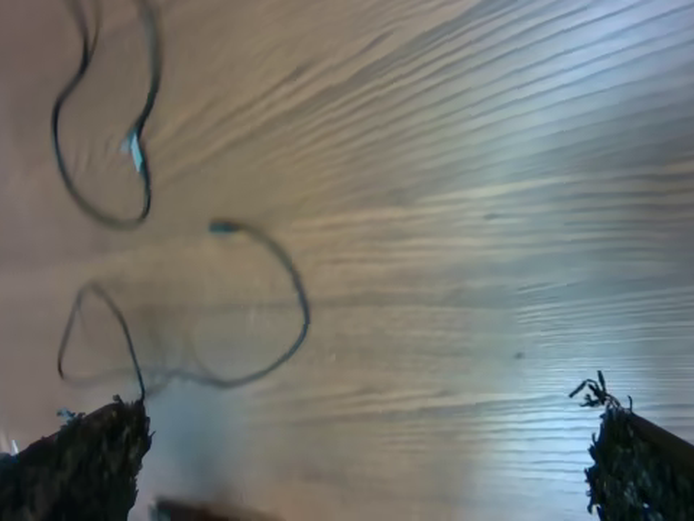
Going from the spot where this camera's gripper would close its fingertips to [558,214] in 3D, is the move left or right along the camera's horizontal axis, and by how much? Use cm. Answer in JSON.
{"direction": "right", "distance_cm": 13.5}

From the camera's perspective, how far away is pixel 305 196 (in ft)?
1.32

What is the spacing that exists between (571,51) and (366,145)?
0.15m

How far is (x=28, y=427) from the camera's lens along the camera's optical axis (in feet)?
2.83

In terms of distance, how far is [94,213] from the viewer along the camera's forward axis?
0.56 m

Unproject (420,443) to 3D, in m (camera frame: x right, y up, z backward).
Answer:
(0.067, -0.165, -0.421)

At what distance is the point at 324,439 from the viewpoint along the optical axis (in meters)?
0.48

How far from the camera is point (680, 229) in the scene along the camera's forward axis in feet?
0.88

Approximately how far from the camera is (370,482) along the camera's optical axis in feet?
1.54

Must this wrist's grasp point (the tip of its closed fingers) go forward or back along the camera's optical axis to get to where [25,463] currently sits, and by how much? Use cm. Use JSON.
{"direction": "back", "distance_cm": 2.7}

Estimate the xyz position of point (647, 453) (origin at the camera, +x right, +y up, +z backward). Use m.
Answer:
(0.051, -0.033, -0.076)

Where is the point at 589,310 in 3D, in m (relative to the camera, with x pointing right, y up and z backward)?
(0.166, -0.034, -0.310)

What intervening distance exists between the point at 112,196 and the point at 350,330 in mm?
319

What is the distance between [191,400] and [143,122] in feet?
1.07

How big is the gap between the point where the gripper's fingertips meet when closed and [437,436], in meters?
0.34

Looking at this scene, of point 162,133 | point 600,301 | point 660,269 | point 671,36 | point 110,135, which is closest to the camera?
point 671,36

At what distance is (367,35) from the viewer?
332 millimetres

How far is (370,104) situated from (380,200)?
7.2 cm

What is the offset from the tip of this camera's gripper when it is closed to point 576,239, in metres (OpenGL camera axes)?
(0.146, 0.048, -0.206)

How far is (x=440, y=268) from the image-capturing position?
1.173 ft

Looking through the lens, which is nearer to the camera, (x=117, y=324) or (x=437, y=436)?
(x=437, y=436)

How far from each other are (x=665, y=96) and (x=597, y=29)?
0.05m

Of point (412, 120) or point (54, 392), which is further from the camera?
point (54, 392)

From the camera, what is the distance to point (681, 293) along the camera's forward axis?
0.912ft

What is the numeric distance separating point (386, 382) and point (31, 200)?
0.53 m

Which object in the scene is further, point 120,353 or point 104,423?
point 120,353

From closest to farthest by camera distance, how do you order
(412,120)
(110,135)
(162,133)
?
(412,120) < (162,133) < (110,135)
